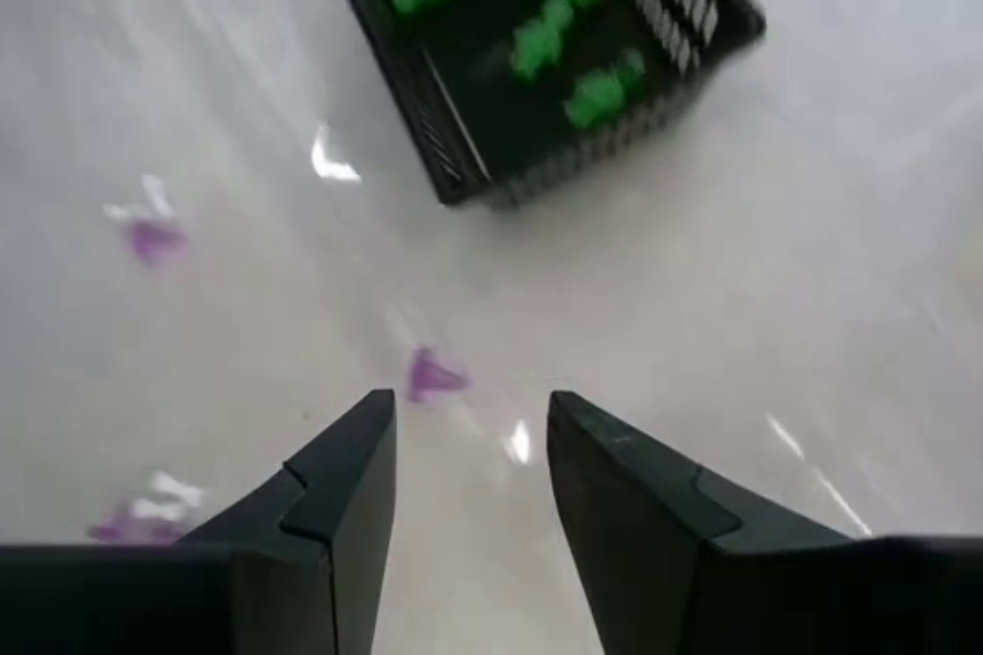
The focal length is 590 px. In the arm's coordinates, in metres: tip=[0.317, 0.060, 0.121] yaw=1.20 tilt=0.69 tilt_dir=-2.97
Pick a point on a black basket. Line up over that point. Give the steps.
Black basket: pixel (503, 148)
Going straight down, the gripper lands at: (586, 438)
Offset right in the image ≈ -0.027 m
Offset up in the image ≈ 0.120 m
Image right, in the arm's axes = (cos(yaw), sin(yaw)) = (cos(1.20), sin(1.20)) = (0.362, 0.932)
Image up, in the arm's axes = (-sin(yaw), cos(yaw)) = (-0.932, 0.362)
Move = offset right × image right + offset up × image up = -0.027 × (0.362, 0.932) + 0.120 × (-0.932, 0.362) = (-0.122, 0.018) m
New position = tip + move = (0.317, 0.060) + (-0.122, 0.018) = (0.195, 0.078) m
Length of the move = √((-0.122)² + 0.018²) = 0.123 m
Lined up already (within 0.02 m)? 0.123 ≥ 0.02, so no
